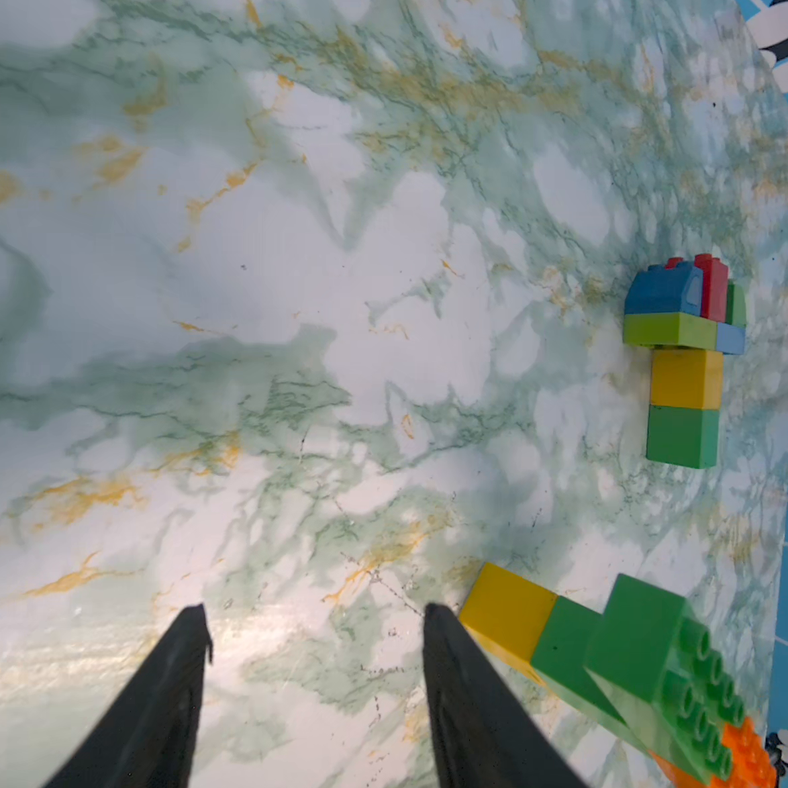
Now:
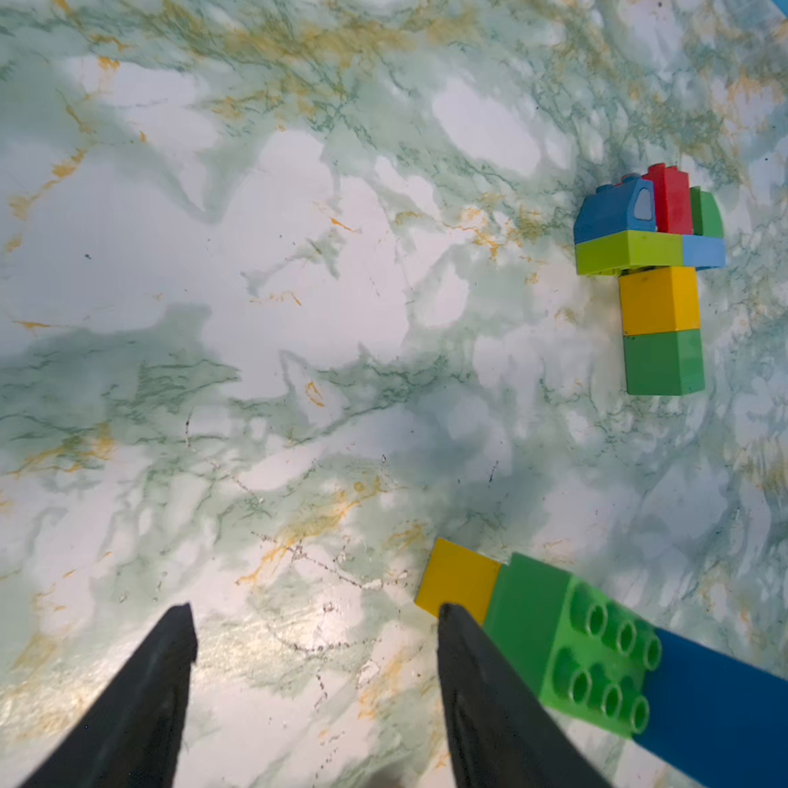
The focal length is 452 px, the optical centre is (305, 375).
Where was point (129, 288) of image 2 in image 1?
[273, 303]
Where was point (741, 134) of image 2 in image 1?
[758, 233]
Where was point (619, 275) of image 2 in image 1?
[653, 348]
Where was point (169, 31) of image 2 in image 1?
[338, 61]
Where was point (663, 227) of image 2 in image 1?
[705, 313]
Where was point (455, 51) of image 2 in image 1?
[557, 120]
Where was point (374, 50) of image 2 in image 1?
[496, 108]
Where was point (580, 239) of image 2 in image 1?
[631, 310]
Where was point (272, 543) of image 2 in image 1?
[356, 565]
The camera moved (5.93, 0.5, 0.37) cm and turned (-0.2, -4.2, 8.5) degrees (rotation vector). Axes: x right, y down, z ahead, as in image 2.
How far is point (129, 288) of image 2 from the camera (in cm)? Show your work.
In image 1: (273, 303)
Lens distortion: small
Without the rotation = (273, 303) rotated by (0.2, 4.2, -8.5) degrees = (296, 305)
Disparity in x = 296 - 129 = 167 px
Pixels from centre = 296 - 305 = -9 px
Depth = (focal length * move right - pixels from centre * move ahead) / disparity = (452 * 5.93 - (-9) * 0.37) / 167 = (2680.36 - (-3.33)) / 167 = 2683.69 / 167 = 16.1 cm
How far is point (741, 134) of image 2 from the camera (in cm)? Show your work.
In image 1: (758, 233)
Lens distortion: small, but non-square pixels can throw off triangulation
Estimated depth ~ 42.0 cm
